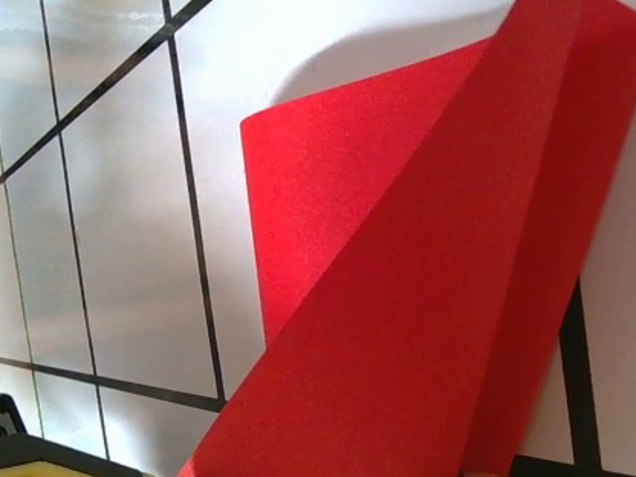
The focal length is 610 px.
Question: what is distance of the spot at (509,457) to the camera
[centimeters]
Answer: 8.7 centimeters.

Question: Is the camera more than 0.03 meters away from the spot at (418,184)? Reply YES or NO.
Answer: YES

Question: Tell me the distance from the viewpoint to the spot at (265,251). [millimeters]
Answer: It's roughly 131 millimeters from the lens.

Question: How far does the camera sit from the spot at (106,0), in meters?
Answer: Maybe 0.190 meters.

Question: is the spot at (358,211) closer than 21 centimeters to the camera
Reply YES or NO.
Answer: YES

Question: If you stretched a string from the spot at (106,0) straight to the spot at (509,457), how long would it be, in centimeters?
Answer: 17.5 centimeters

